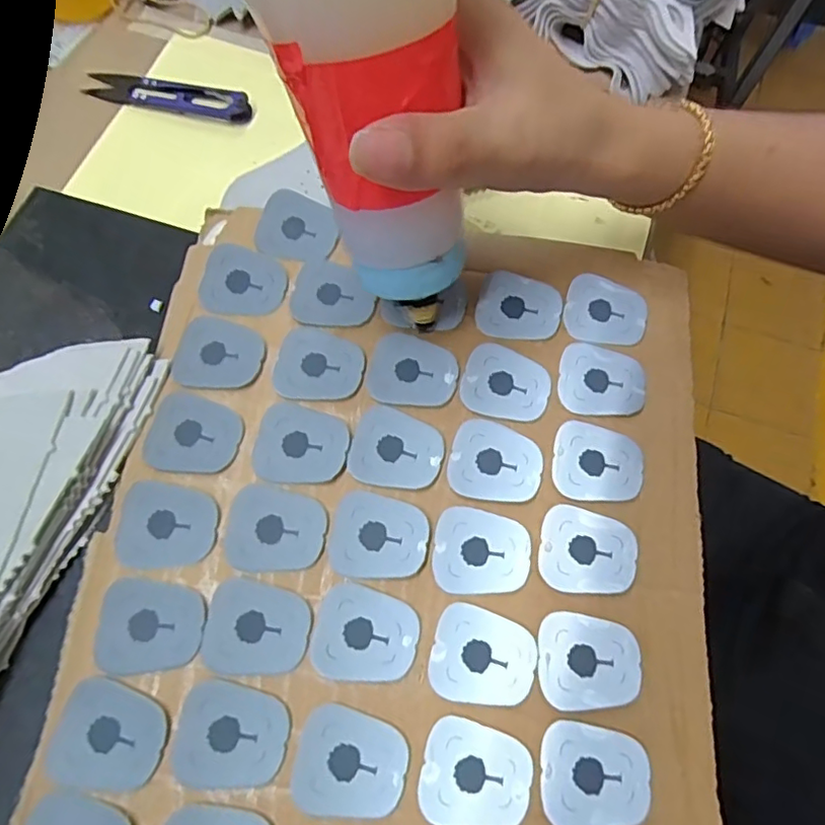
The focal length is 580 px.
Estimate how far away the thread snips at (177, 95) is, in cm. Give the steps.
Endpoints: (84, 89), (252, 114)
True size ≈ 10.3 cm
Size in the image = sqrt((252 - 84)^2 + (114 - 89)^2) = 170 px
Distance from the camera = focal length * true size / size in the image = 580 * 10.3 / 170 = 35.1 cm
